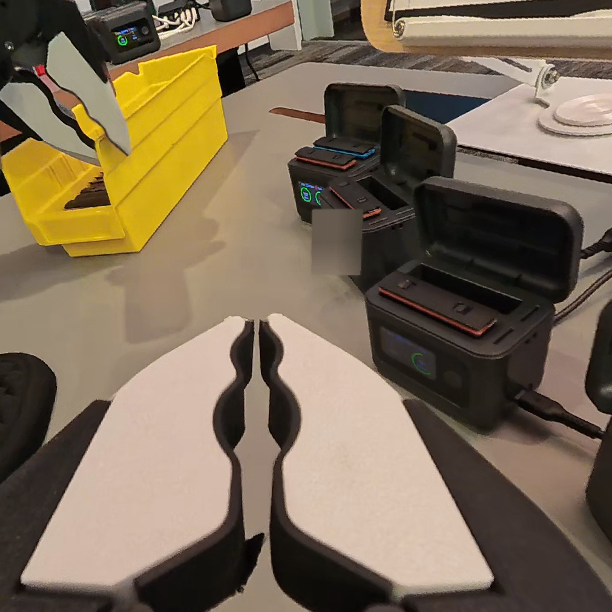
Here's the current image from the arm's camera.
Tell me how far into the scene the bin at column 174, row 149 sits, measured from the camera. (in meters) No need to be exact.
About 0.50 m.

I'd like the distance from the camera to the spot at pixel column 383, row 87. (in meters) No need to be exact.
About 0.37 m.

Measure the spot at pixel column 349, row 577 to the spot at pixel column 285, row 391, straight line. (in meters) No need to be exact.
About 0.04 m.

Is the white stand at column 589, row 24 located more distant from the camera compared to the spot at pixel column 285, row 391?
Yes.

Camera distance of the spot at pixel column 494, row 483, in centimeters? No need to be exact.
About 8 cm.

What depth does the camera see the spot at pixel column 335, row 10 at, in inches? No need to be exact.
About 174 in.

